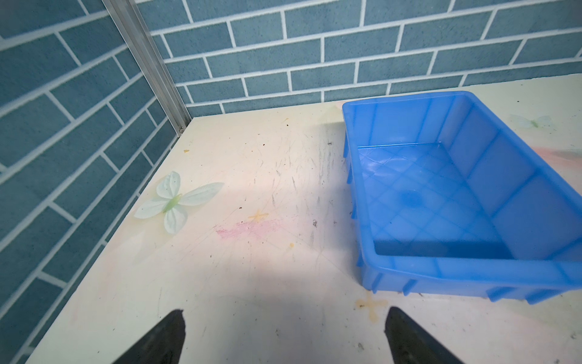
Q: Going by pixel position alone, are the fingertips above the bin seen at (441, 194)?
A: no
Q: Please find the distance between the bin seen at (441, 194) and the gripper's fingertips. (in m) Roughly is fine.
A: 0.21
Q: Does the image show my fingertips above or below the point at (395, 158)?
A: below
